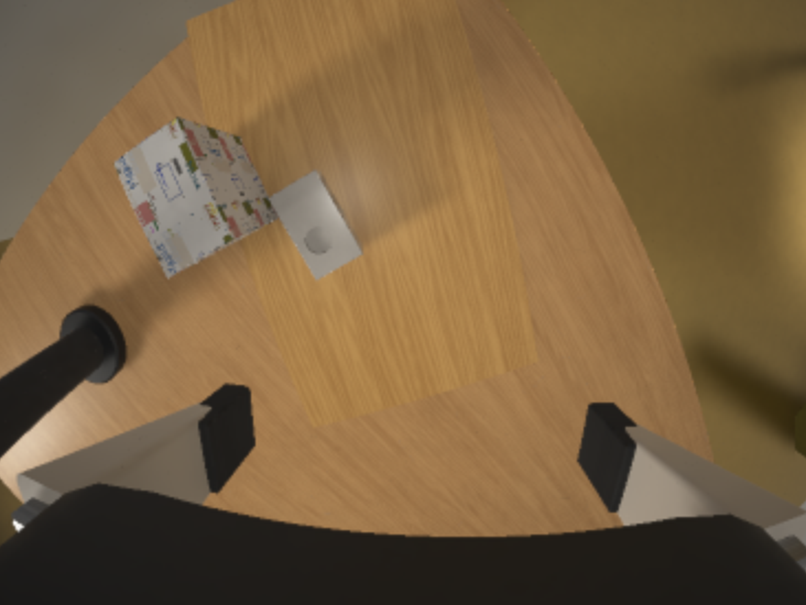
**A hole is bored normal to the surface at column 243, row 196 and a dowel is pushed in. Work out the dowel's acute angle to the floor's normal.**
~90 deg

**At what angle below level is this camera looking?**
~73 deg

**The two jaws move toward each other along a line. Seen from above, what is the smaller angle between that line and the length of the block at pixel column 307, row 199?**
~59 deg

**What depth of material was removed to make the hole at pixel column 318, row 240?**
~6 mm

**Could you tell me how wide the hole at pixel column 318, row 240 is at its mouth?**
~23 mm

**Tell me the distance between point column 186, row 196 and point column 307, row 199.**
~120 mm

